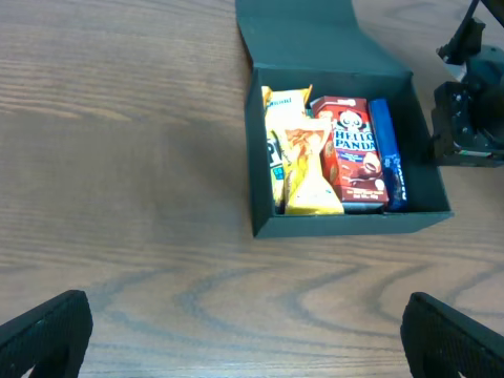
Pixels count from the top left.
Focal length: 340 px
- If we moved the Hello Panda box near column 350, row 153 instead of the camera, which way sideways would it need to go to be horizontally centred in the photo?
= left
- Judging by the photo, are the gripper fingertips left of the yellow snack packet near column 312, row 200 or right of it?
= left
- Would going 50 centimeters forward leave the gripper's fingertips short of the yellow snack packet near column 312, row 200? True or false?
= false
- Is it true that advancing the gripper 50 centimeters would make its fingertips undershoot the Hello Panda box near column 350, row 153? True or false?
= false
